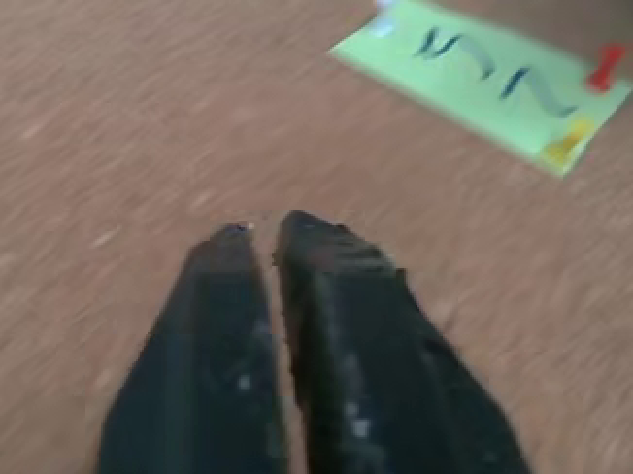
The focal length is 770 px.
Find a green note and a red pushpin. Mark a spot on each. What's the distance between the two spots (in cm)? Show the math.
Green note: at (509, 86), depth ≈ 22.8 cm
Red pushpin: at (600, 80), depth ≈ 23.4 cm
Gap in the image plane ≈ 3.1 cm
Depth gap = 23.4 - 22.8 = 0.6 cm
Straight-line distance = sqrt(gap in the image plane^2 + depth gap^2) = sqrt(3.1^2 + 0.6^2) = 3.2 cm
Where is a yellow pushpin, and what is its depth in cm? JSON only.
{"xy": [556, 150], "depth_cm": 20.9}
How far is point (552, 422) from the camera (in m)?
0.150
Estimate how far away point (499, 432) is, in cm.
6.4
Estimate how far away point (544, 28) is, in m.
0.253
